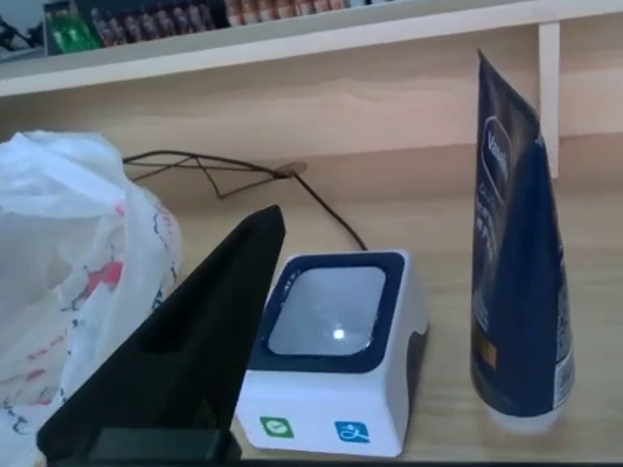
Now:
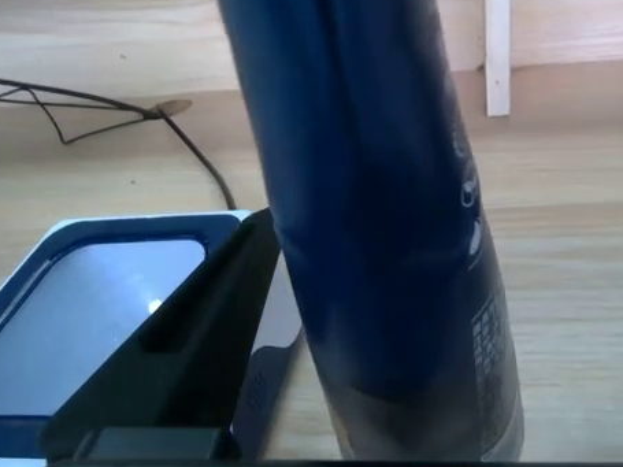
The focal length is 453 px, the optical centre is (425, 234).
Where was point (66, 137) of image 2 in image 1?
[221, 193]
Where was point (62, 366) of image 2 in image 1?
[324, 334]
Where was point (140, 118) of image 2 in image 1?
[271, 177]
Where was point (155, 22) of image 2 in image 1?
[291, 109]
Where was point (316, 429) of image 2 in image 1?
[445, 384]
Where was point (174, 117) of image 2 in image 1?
[301, 176]
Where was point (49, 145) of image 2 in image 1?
[210, 199]
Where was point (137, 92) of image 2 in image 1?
[269, 157]
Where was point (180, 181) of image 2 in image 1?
[315, 227]
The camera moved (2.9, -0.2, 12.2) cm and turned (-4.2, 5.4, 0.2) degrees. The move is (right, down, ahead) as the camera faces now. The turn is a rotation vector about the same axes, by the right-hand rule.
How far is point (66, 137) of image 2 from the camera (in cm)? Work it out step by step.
In image 1: (221, 193)
Lens distortion: small
Corrected for the turn = (221, 193) rotated by (4.2, -5.4, -0.2) degrees = (165, 157)
Disparity in x = 165 - 66 = 99 px
Pixels from centre = 165 - 425 = -260 px
Depth = (focal length * move right - pixels from centre * move ahead) / disparity = (453 * 2.9 - (-260) * 12.2) / 99 = (1313.7 - (-3172)) / 99 = 4485.7 / 99 = 45.3 cm
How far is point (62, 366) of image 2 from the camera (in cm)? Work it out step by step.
In image 1: (324, 334)
Lens distortion: small
Corrected for the turn = (324, 334) rotated by (4.2, -5.4, -0.2) degrees = (280, 302)
Disparity in x = 280 - 62 = 218 px
Pixels from centre = 280 - 425 = -145 px
Depth = (focal length * move right - pixels from centre * move ahead) / disparity = (453 * 2.9 - (-145) * 12.2) / 218 = (1313.7 - (-1769)) / 218 = 3082.7 / 218 = 14.1 cm
